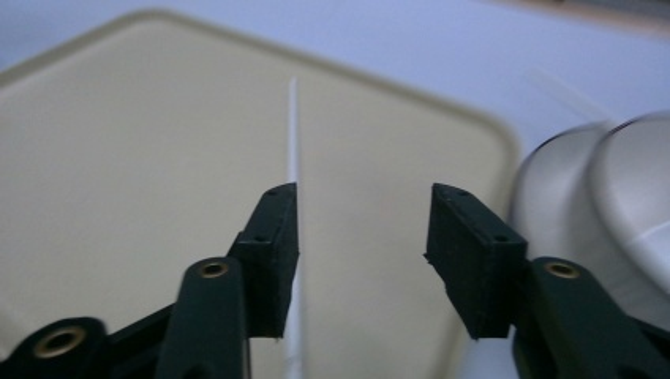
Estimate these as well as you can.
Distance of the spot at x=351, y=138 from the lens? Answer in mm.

238 millimeters

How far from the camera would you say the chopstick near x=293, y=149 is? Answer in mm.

231 millimeters

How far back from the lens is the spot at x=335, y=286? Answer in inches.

7 inches

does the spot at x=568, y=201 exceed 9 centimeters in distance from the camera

yes

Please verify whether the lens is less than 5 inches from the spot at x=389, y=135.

no

